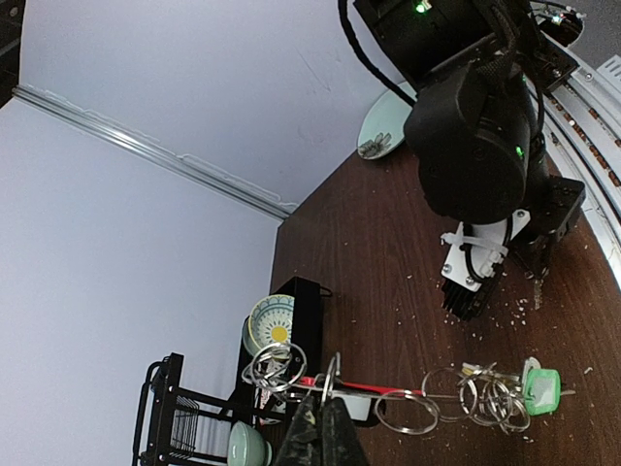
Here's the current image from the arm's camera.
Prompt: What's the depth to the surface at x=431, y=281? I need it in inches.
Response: Roughly 16.2 in

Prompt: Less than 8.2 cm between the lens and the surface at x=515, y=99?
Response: Nope

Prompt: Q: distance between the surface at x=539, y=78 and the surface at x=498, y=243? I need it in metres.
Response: Roughly 0.317 m

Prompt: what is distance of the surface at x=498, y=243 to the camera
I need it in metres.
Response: Roughly 0.204 m

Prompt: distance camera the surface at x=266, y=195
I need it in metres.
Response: Roughly 0.970 m

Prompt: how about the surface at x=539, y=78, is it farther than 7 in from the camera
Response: Yep

